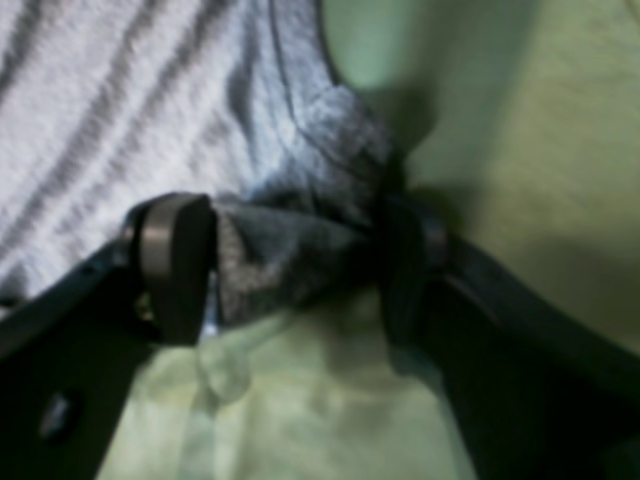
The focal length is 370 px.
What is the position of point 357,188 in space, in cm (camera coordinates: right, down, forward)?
(1.1, -1.5, 10.7)

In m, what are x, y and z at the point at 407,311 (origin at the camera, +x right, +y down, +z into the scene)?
(0.020, 0.016, 0.085)

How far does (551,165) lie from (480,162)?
17 millimetres

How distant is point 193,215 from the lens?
8.8 cm

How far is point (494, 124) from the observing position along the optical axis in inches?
4.34

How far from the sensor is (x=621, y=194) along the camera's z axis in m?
0.10

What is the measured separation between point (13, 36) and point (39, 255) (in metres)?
0.15

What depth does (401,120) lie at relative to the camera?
0.391ft

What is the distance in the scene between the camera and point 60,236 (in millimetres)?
145

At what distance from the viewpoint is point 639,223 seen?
3.76 inches

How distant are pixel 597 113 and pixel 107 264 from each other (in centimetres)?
12.8

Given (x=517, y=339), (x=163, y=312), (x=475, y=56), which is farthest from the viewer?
(x=475, y=56)

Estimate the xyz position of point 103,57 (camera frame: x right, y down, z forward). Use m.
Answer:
(-0.107, -0.090, 0.170)

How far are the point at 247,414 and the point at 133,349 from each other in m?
0.06

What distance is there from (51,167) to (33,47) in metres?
0.08

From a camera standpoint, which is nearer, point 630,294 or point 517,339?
point 517,339

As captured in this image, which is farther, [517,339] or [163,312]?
[163,312]

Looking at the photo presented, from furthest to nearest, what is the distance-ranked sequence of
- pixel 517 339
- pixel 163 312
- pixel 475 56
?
pixel 475 56 → pixel 163 312 → pixel 517 339

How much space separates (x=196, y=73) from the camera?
15.0 centimetres

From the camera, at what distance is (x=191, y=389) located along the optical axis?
0.13 meters

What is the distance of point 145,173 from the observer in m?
0.15

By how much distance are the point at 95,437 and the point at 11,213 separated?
16.9cm

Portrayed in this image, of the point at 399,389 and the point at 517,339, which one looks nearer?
the point at 517,339
